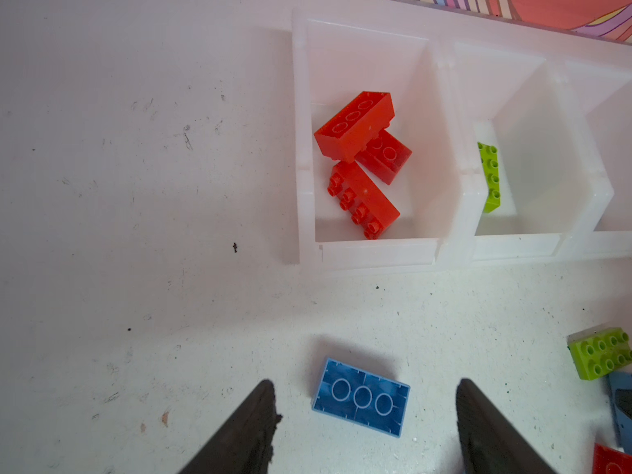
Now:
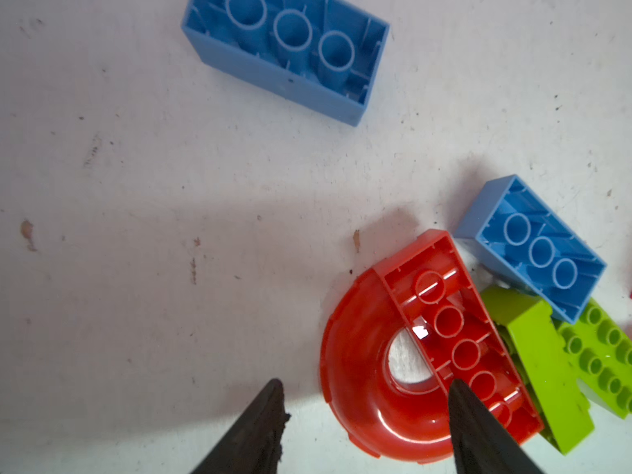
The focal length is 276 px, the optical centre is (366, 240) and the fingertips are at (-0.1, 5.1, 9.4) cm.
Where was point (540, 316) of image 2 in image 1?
out of view
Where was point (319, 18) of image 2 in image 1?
[375, 387]
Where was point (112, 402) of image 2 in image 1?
out of view
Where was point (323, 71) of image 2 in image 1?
[377, 416]
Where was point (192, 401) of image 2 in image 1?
out of view
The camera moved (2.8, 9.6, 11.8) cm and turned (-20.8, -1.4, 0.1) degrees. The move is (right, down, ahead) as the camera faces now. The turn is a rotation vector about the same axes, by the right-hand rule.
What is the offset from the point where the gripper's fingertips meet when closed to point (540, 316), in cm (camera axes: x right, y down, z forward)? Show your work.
Match in image 1: out of view, so can't triangulate
Depth ≈ 11.2 cm
Right of the camera ≈ 7.1 cm
Down from the camera ≈ 2.9 cm
From the fingertips = (right, down, depth) − fingertips = (7.1, 2.9, 11.2) − (-0.1, 5.1, 9.4) = (7.2, -2.2, 1.8) cm
If I closed now, would that point be between the fingertips? no
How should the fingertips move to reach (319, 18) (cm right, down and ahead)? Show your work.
Match in image 1: (375, 387)
Lens distortion: small, but non-square pixels can throw off triangulation
Depth ≈ 10.1 cm
Right of the camera ≈ -1.7 cm
Down from the camera ≈ -7.6 cm
From the fingertips = (right, down, depth) − fingertips = (-1.7, -7.6, 10.1) − (-0.1, 5.1, 9.4) = (-1.6, -12.7, 0.7) cm
If I closed now, would that point be between the fingertips? no
